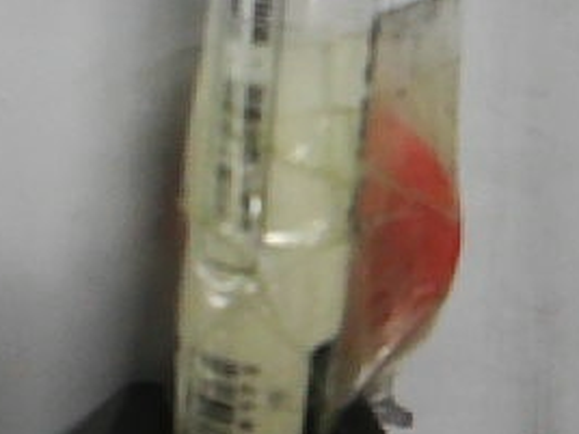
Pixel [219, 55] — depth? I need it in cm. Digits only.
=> 9.1
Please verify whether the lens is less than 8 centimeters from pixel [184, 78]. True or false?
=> False
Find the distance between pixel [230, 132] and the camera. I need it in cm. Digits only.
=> 9.2
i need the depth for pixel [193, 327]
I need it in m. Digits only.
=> 0.099
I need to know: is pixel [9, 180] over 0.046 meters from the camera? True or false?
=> True
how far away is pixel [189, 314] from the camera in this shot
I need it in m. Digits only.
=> 0.100
